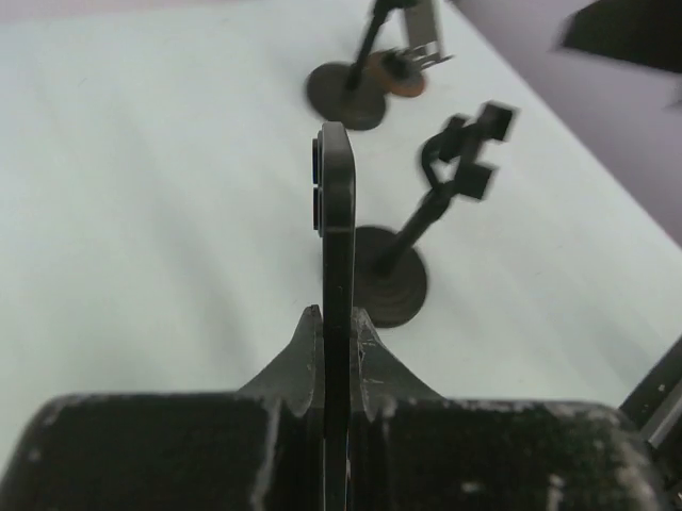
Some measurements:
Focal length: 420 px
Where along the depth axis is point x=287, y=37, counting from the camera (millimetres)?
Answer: around 577 millimetres
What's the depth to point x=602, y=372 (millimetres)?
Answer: around 463 millimetres
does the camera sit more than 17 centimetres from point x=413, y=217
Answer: yes
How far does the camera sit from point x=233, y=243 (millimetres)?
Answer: around 407 millimetres
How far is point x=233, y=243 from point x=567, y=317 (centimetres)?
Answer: around 38.7 centimetres
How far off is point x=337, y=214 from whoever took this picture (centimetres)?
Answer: around 9.9 centimetres
